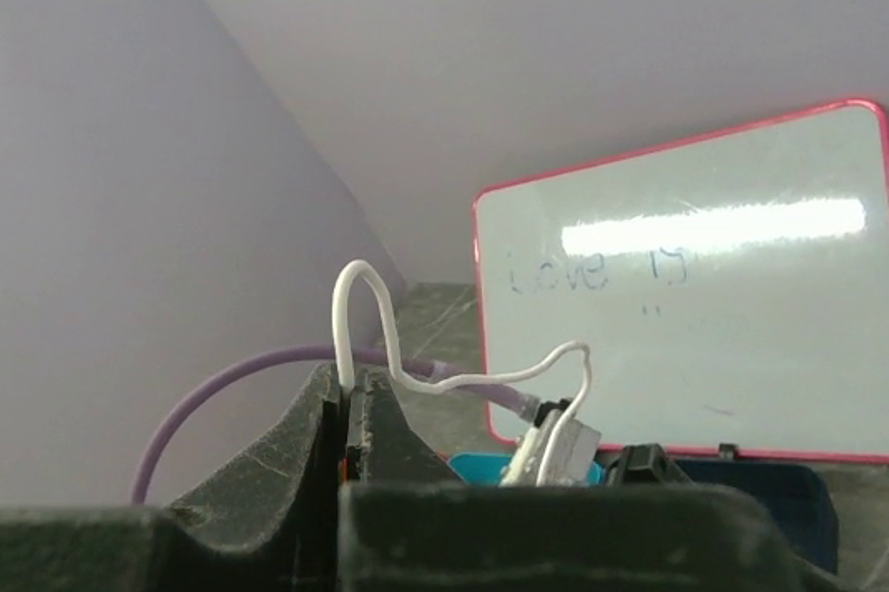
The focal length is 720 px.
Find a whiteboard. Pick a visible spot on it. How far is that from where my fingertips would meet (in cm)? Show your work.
Where the fingertips would meet: at (355, 385), depth ≈ 14.9 cm
Whiteboard: at (700, 251), depth ≈ 67.9 cm
Ahead = object depth - fingertip depth = 67.9 - 14.9 = 53.0 cm
Right of the fingertips ≈ 30.5 cm
Down from the fingertips ≈ -5.9 cm
Total distance = √(ahead² + right² + down²) = √(53.0² + 30.5² + (-5.9)²) = 61.4 cm
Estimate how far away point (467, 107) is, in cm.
84.5
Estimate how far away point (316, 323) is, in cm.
109.6
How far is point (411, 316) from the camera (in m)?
1.14
